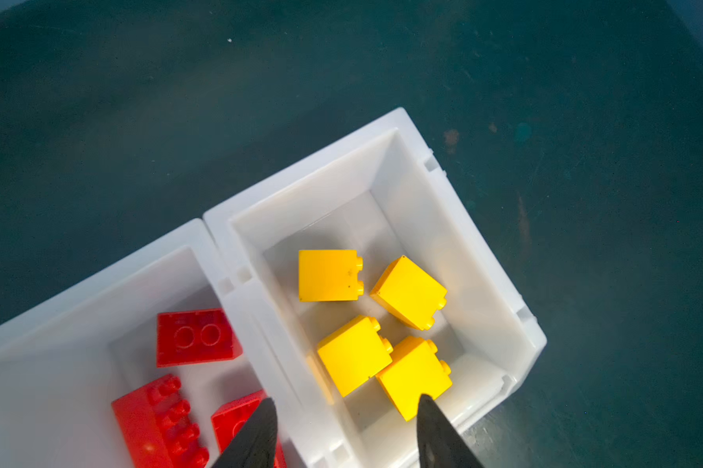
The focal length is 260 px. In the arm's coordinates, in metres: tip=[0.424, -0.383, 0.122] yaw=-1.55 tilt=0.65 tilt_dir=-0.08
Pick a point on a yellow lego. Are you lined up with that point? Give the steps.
Yellow lego: pixel (354, 352)
Spot straight below the gripper: (334, 353)
Offset right in the image ≈ 0.013 m
Offset up in the image ≈ 0.000 m
Image right, in the arm's axes = (cos(yaw), sin(yaw)) = (cos(-1.55), sin(-1.55)) = (0.021, -1.000)
Image up, in the arm's axes = (-sin(yaw), cos(yaw)) = (1.000, 0.021)
Move = offset right × image right + offset up × image up = 0.013 × (0.021, -1.000) + 0.000 × (1.000, 0.021) = (0.000, -0.013) m
Goal = tip + move = (0.424, -0.383) + (0.000, -0.013) = (0.424, -0.396) m
Length of the move = √(0.000² + (-0.013)²) = 0.013 m
Lined up (within 0.02 m)? 0.013 < 0.02, so yes
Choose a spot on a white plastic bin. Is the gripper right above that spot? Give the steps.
White plastic bin: pixel (367, 197)
Spot straight below the gripper: (334, 353)
Offset right in the image ≈ 0.027 m
Offset up in the image ≈ 0.107 m
Image right, in the arm's axes = (cos(yaw), sin(yaw)) = (cos(-1.55), sin(-1.55)) = (0.021, -1.000)
Image up, in the arm's axes = (-sin(yaw), cos(yaw)) = (1.000, 0.021)
Move = offset right × image right + offset up × image up = 0.027 × (0.021, -1.000) + 0.107 × (1.000, 0.021) = (0.108, -0.025) m
Goal = tip + move = (0.424, -0.383) + (0.108, -0.025) = (0.532, -0.408) m
Length of the move = √(0.108² + (-0.025)²) = 0.111 m
Lined up (within 0.02 m)? 0.111 ≥ 0.02, so no
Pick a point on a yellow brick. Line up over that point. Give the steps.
Yellow brick: pixel (327, 269)
Spot straight below the gripper: (334, 353)
Offset right in the image ≈ -0.005 m
Offset up in the image ≈ 0.049 m
Image right, in the arm's axes = (cos(yaw), sin(yaw)) = (cos(-1.55), sin(-1.55)) = (0.021, -1.000)
Image up, in the arm's axes = (-sin(yaw), cos(yaw)) = (1.000, 0.021)
Move = offset right × image right + offset up × image up = -0.005 × (0.021, -1.000) + 0.049 × (1.000, 0.021) = (0.049, 0.006) m
Goal = tip + move = (0.424, -0.383) + (0.049, 0.006) = (0.473, -0.377) m
Length of the move = √(0.049² + 0.006²) = 0.049 m
Already lined up (within 0.02 m)? 0.049 ≥ 0.02, so no
